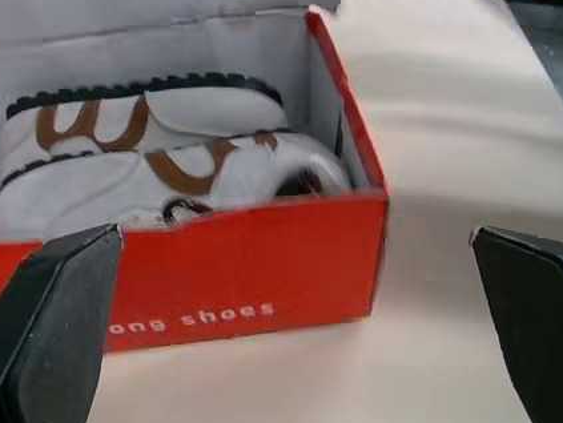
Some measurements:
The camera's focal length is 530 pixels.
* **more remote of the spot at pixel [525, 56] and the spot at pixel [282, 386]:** spot at pixel [525, 56]
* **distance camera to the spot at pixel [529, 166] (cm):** 31.5
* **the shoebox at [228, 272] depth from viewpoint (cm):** 20.8
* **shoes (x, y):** [164, 156]
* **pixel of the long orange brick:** No long orange brick in view
